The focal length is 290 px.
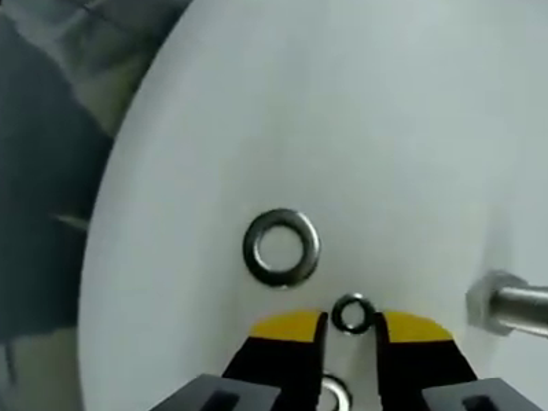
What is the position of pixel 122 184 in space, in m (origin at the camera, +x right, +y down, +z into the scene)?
(-0.093, -0.011, 0.160)

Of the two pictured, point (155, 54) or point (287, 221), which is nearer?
point (287, 221)

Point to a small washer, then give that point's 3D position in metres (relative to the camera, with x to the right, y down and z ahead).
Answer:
(350,312), at (0.032, 0.048, 0.120)

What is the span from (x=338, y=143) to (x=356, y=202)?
0.031 metres

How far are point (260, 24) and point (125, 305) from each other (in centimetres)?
18.9

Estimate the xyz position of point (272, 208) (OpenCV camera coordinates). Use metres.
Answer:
(-0.001, 0.001, 0.137)

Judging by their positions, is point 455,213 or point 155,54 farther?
point 155,54

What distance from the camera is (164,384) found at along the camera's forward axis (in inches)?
5.17

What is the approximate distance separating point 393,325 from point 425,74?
0.429 ft

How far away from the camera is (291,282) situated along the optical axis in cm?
12.7

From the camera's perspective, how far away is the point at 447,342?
0.074 metres

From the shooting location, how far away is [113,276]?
0.150 m

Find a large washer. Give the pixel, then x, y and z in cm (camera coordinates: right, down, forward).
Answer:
(283,248), at (0.4, 1.9, 13.2)

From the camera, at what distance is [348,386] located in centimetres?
11.3

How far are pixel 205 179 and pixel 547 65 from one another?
237mm

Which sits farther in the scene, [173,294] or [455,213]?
[173,294]

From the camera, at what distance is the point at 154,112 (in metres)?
0.166

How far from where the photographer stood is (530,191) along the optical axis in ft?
0.356

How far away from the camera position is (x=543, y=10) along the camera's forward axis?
12.4cm
